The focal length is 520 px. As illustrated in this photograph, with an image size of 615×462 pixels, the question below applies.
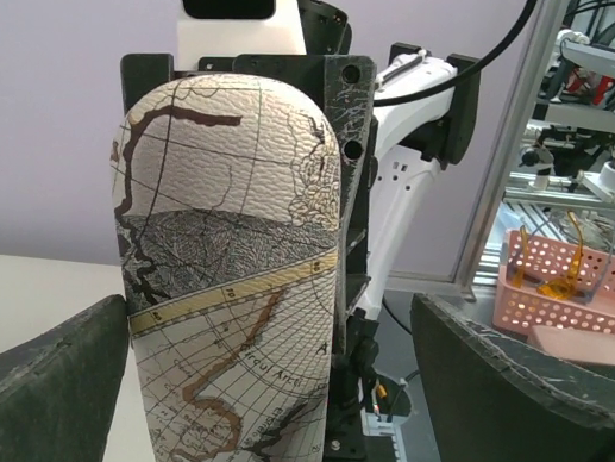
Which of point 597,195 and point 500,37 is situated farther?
point 597,195

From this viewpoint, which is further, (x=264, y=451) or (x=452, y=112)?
(x=452, y=112)

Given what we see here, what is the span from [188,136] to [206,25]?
0.133 metres

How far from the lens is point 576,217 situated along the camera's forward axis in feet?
4.094

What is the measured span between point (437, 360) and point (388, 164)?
46.4 centimetres

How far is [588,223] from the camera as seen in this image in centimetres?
129.7

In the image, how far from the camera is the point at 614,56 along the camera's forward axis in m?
0.890

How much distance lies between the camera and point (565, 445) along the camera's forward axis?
2.80 inches

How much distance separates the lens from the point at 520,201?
130.2 cm

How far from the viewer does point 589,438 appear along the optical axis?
0.066 m

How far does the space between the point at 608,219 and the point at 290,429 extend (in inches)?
57.17

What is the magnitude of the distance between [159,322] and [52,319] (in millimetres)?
666

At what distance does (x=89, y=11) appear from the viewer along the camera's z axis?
2.351 feet

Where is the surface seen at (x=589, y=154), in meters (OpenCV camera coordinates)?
(0.734, -0.200, 1.386)

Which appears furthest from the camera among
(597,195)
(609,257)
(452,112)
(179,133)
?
(597,195)

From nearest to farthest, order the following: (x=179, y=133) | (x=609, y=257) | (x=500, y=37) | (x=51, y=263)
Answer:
(x=179, y=133) < (x=500, y=37) < (x=51, y=263) < (x=609, y=257)

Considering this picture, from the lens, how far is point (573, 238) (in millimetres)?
1163

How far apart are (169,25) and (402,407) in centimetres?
61.2

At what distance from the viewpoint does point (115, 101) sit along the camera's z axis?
30.57 inches

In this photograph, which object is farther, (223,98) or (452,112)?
(452,112)

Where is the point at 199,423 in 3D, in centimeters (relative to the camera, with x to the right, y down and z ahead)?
(-3.4, 5.9, 15.5)

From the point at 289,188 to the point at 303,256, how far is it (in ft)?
0.060

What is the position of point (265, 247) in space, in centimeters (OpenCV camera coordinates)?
(-1.1, 0.4, 13.0)
